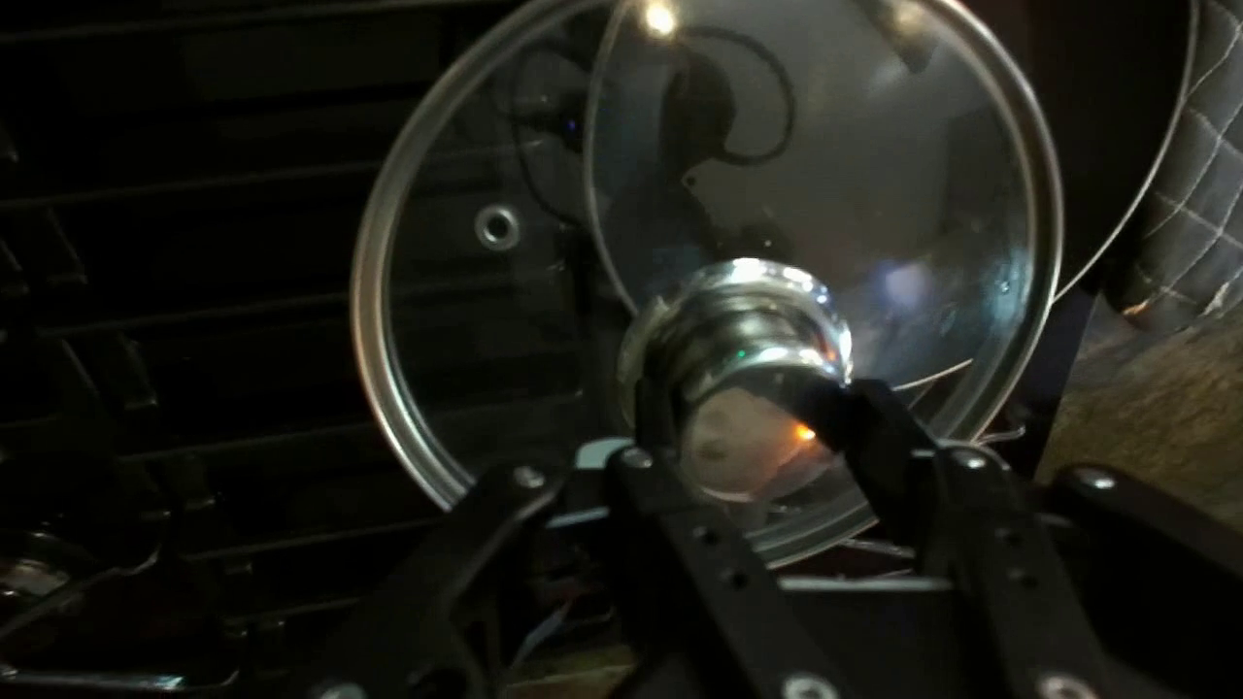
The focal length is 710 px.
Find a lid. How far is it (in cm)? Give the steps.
Position in the image: (649, 139)
Opposite edges: (354, 271), (1056, 178)
Apparent size = √((1056 − 354)² + (271 − 178)²) = 708 px
Real size ≈ 18.2 cm
Distance = focal length × real size / apparent size = 710 × 18.2 / 708 = 18.3 cm
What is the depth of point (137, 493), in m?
0.347
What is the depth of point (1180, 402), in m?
0.478
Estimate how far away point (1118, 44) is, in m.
0.240
